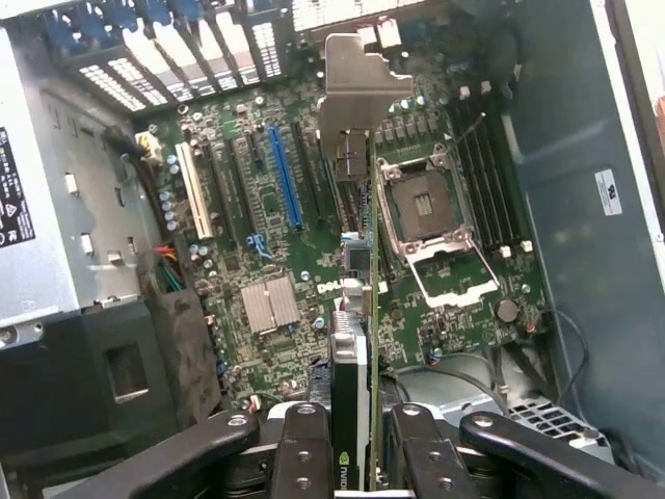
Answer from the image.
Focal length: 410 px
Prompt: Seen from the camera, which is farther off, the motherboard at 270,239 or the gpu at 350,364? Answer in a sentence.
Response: I think the motherboard.

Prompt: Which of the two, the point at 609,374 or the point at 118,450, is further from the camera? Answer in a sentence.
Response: My answer is the point at 609,374.

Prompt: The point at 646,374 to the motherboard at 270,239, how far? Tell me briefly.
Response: About 11.8 in, straight-line.

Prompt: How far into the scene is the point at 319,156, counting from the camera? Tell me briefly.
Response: 14.7 in from the camera.

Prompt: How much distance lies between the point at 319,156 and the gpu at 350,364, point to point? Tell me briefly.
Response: 11.0 in

